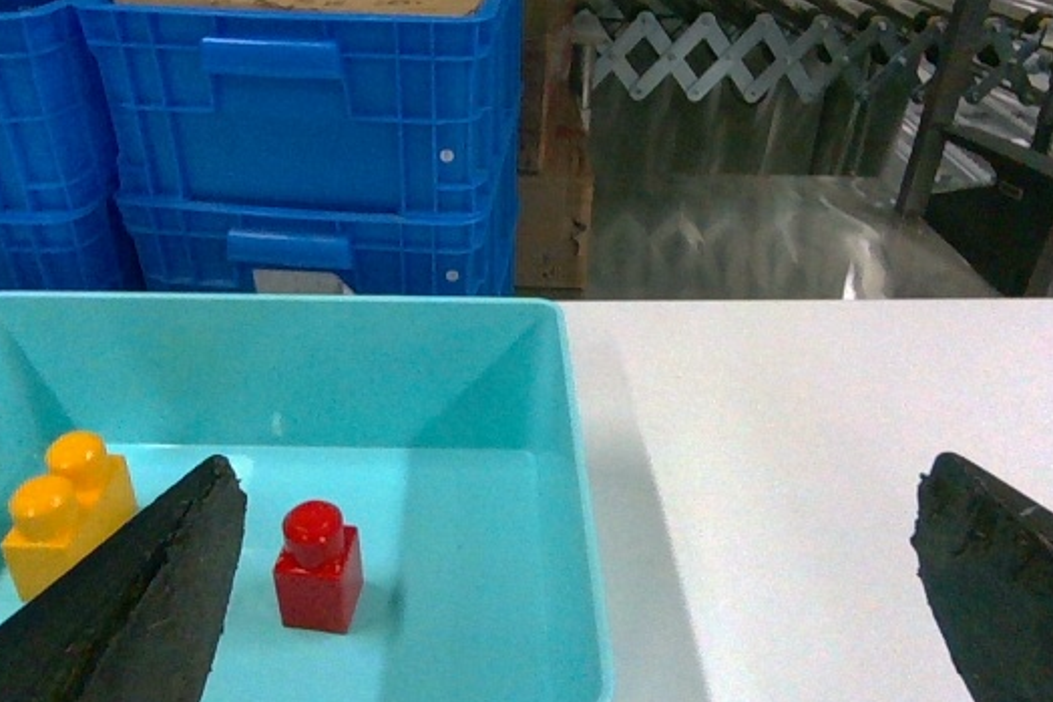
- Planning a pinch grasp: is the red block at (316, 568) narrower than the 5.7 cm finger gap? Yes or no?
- yes
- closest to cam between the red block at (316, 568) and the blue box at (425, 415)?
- the red block
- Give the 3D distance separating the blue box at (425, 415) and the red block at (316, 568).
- ~5.1 in
